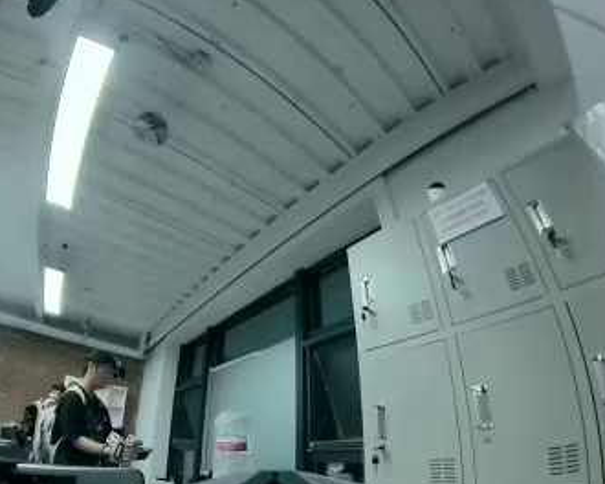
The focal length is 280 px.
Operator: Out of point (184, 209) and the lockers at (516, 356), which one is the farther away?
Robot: point (184, 209)
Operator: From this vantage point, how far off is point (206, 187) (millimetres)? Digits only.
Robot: 2183
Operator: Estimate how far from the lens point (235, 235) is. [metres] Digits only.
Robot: 2.625
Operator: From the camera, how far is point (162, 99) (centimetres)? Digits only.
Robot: 162.9
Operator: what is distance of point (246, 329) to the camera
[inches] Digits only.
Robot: 118.7
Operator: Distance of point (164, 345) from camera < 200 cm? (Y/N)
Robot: N
